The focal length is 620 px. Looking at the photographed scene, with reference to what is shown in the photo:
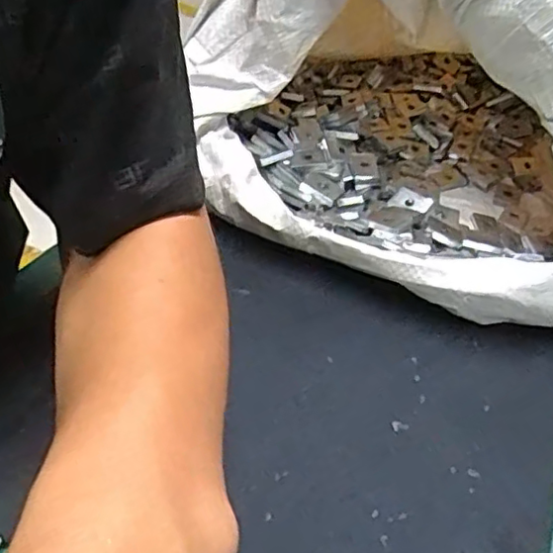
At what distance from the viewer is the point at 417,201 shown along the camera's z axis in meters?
0.451

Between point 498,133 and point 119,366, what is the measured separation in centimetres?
46.9

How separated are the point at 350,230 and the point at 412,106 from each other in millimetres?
198

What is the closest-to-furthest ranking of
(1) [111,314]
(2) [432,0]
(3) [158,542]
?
(3) [158,542] < (1) [111,314] < (2) [432,0]

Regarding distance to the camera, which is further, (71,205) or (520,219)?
(520,219)

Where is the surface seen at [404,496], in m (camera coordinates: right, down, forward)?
(0.062, 0.106, 0.305)

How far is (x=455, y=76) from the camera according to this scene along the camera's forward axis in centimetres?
62.2

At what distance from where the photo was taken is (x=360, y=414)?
1.119 ft

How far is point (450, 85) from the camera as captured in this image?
0.601m

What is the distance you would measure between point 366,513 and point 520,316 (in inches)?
6.01

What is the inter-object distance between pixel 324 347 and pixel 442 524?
0.384 ft

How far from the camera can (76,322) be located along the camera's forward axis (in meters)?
0.260

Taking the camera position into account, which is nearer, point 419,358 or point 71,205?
point 71,205

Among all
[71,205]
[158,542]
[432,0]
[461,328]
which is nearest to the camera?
[158,542]

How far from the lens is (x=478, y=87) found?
2.006ft

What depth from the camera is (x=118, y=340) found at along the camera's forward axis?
0.750 feet

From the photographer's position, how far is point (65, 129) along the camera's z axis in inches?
9.93

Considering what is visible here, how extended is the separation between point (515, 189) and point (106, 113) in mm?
373

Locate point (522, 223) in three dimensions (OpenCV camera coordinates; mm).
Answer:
(194, -42, 476)

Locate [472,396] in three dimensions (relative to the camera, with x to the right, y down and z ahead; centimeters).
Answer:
(11.2, 6.8, 35.2)

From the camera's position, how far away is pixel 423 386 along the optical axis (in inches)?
13.98

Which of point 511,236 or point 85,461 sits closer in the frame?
point 85,461

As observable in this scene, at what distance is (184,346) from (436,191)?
31.2cm
